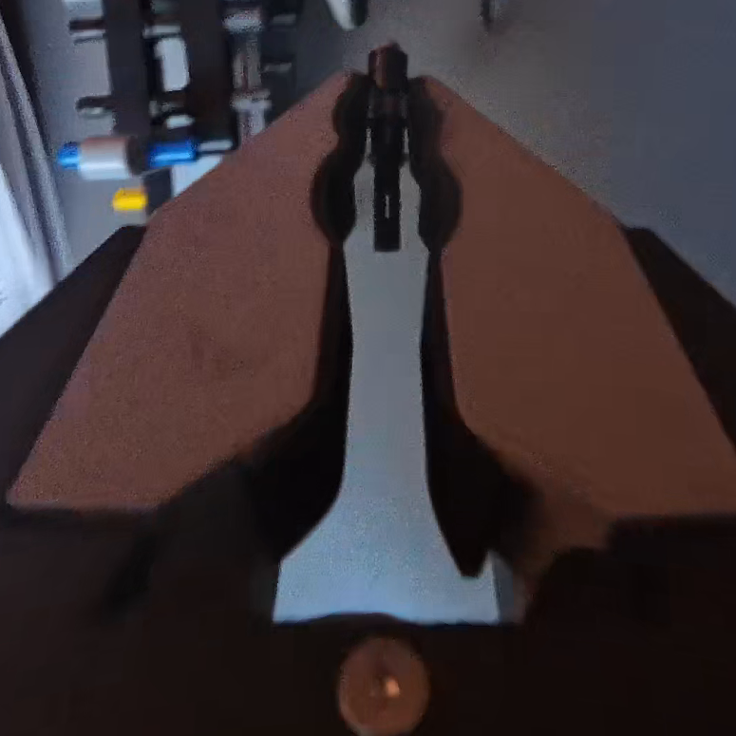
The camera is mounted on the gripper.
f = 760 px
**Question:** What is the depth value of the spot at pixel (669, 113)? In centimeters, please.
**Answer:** 19.1 cm.

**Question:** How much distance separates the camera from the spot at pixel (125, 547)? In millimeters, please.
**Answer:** 69 mm.

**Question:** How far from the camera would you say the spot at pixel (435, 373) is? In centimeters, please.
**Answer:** 8.0 cm.

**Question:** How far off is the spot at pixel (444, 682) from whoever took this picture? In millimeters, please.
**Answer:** 58 mm.

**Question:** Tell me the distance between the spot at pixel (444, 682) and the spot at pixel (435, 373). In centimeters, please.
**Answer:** 3.0 cm.

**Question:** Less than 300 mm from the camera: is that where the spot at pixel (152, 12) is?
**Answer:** Yes.

